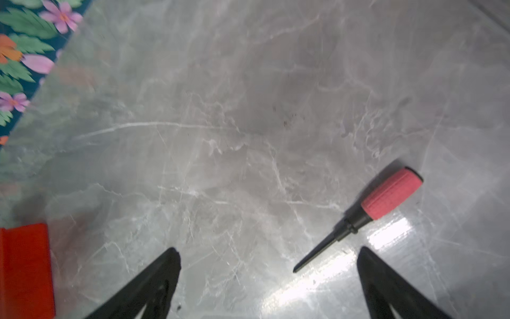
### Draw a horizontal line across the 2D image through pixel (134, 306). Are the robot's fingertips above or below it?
Above

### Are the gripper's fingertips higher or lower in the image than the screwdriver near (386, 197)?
Lower

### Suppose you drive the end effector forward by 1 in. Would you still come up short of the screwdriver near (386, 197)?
Yes

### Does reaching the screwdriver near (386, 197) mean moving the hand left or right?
Right

